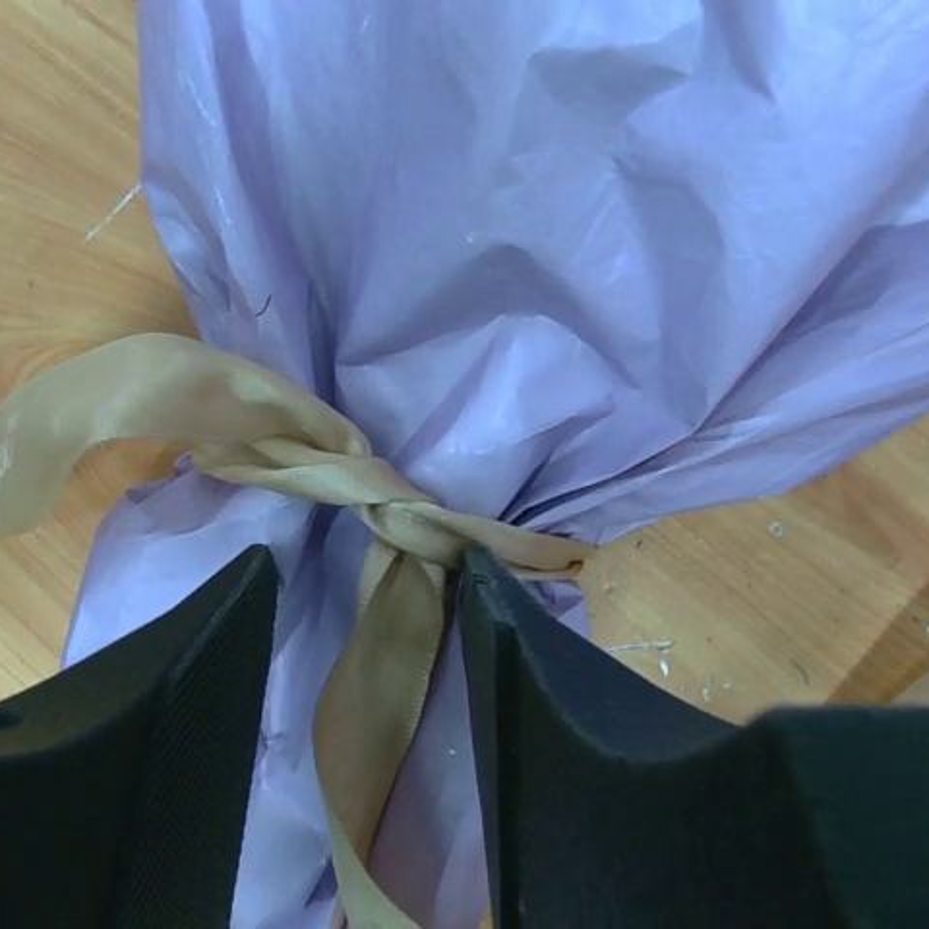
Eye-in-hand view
If the wrist turned the camera away from the tan ribbon at <113, 397>, would it be turning left or right?
right
Would moving the knot at <413, 523> leftward in the camera view bring it horizontally closer to the tan ribbon at <113, 397>?
yes
